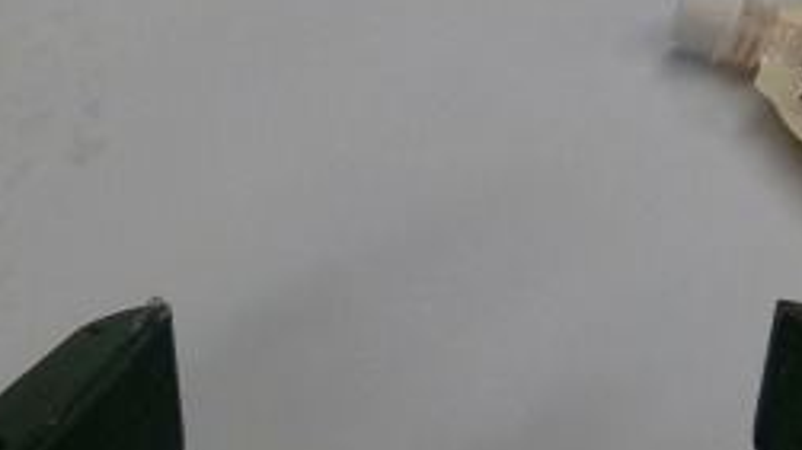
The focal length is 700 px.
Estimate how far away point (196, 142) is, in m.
0.227
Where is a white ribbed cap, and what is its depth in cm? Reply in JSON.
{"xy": [710, 7], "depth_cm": 20.5}
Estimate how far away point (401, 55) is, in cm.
23.9
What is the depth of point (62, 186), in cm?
22.2
